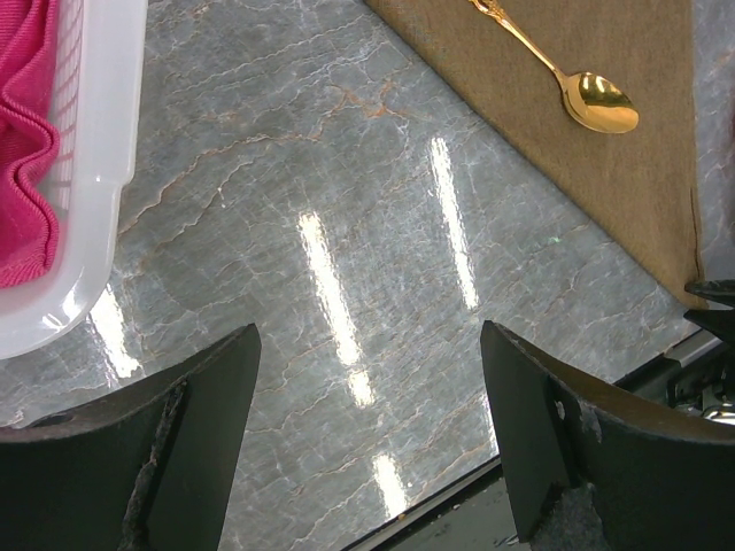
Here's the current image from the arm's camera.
[INFO] the surface at (93, 279) depth: 6.0 inches
[INFO] depth offset the surface at (559, 279) relative to the surface at (272, 132): 4.8 inches
[INFO] the surface at (353, 51)/the surface at (404, 341) farther from lens: The surface at (404, 341)
